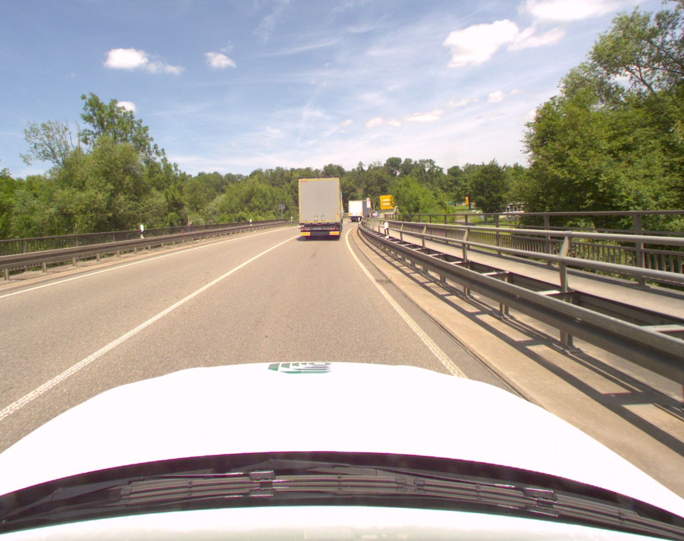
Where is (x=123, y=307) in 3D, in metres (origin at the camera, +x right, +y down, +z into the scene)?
(-3.82, 0.65, 6.49)

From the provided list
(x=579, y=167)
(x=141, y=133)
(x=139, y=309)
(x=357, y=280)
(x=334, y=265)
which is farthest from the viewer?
(x=141, y=133)

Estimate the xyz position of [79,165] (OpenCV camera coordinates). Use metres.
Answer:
(-16.46, -6.36, 21.74)

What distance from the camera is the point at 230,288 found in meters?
8.35

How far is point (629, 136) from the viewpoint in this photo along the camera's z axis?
49.3ft

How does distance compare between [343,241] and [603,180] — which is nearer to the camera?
[603,180]

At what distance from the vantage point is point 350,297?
7.55 meters

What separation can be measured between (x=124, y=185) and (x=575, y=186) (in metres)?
23.4

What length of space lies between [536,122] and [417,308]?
18371mm

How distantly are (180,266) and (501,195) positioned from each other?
14956mm

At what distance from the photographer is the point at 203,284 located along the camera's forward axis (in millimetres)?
8723

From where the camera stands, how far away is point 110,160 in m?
21.3

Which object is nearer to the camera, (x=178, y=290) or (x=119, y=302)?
(x=119, y=302)

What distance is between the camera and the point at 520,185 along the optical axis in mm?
18580

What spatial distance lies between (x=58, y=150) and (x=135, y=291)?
63.6ft

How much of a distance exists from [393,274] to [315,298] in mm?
2992

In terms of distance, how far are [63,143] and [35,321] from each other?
65.6 ft

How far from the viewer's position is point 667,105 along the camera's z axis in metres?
19.2

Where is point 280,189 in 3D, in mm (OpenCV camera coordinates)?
(-10197, -12758, 60811)

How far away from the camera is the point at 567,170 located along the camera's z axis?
15.4 metres

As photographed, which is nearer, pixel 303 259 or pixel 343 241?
pixel 303 259

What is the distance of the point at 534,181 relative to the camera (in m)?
18.6

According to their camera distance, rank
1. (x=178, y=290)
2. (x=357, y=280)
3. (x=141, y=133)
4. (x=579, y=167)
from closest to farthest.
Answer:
(x=178, y=290) → (x=357, y=280) → (x=579, y=167) → (x=141, y=133)
